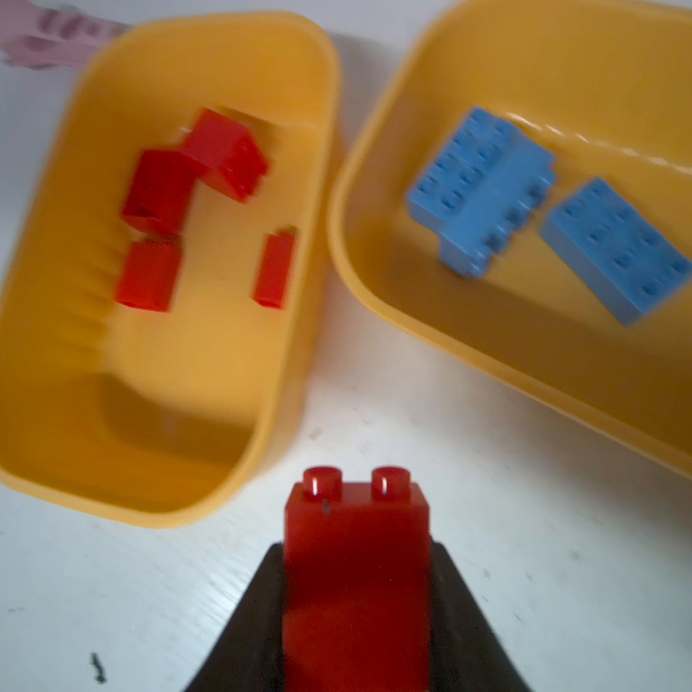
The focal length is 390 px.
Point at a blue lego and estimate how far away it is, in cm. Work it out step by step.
Pixel: (630, 265)
Endpoints: (568, 198), (664, 301)
Size in the image = sqrt((664 - 568)^2 + (301 - 198)^2) = 141 px
True size ≈ 6.2 cm
Distance = focal length * true size / size in the image = 390 * 6.2 / 141 = 17.1 cm
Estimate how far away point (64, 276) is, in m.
0.228
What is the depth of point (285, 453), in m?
0.218
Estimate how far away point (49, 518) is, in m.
0.240
